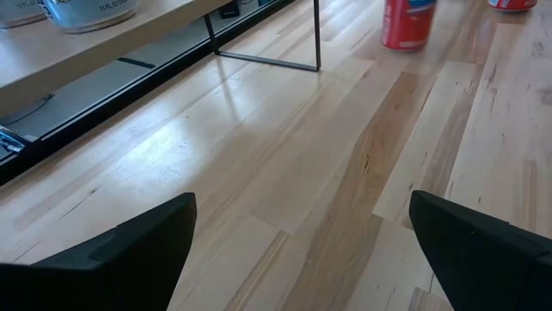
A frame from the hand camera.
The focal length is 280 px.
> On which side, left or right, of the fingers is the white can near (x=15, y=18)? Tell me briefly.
Looks like left.
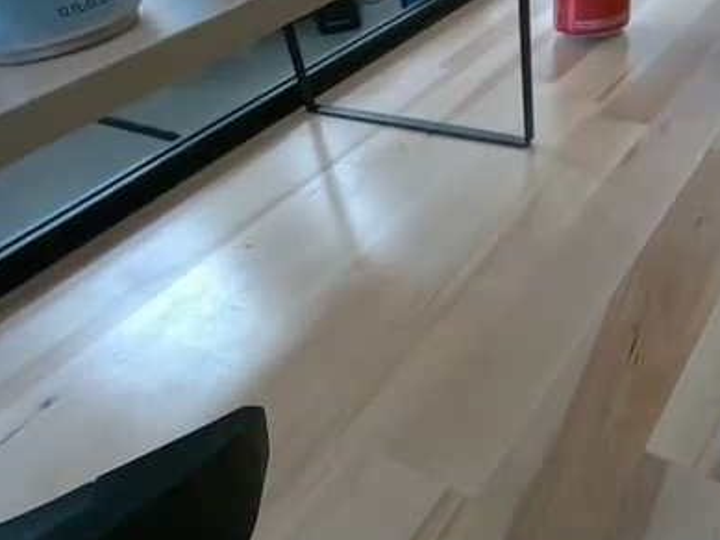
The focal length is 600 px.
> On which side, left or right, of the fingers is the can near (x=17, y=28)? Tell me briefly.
Looks like left.
